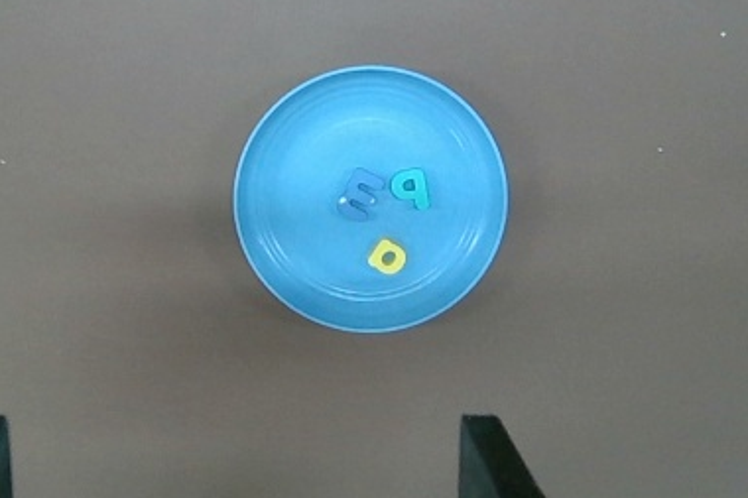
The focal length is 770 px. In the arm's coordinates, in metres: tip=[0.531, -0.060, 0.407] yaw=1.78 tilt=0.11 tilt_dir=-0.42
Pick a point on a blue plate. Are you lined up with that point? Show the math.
Blue plate: pixel (369, 174)
Spot straight below the gripper: (305, 133)
Offset right in the image ≈ 0.047 m
Offset up in the image ≈ -0.031 m
Image right, in the arm's axes = (cos(yaw), sin(yaw)) = (cos(1.78), sin(1.78)) = (-0.208, 0.978)
Image up, in the arm's axes = (-sin(yaw), cos(yaw)) = (-0.978, -0.208)
Move = offset right · image right + offset up · image up = 0.047 · (-0.208, 0.978) + (-0.031) · (-0.978, -0.208) = (0.021, 0.052) m
Target = tip + move = (0.531, -0.060) + (0.021, 0.052) = (0.552, -0.008) m
Length of the move = √(0.021² + 0.052²) = 0.056 m
Lined up (within 0.02 m)? 0.056 ≥ 0.02, so no
